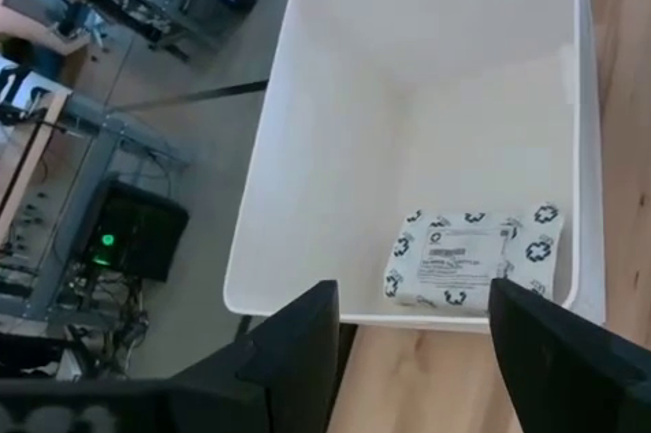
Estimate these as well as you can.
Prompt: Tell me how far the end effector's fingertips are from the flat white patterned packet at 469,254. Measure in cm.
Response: 35.6 centimetres

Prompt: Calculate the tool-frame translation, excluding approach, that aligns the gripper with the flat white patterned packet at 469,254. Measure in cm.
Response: right 8.4 centimetres, then down 13.0 centimetres

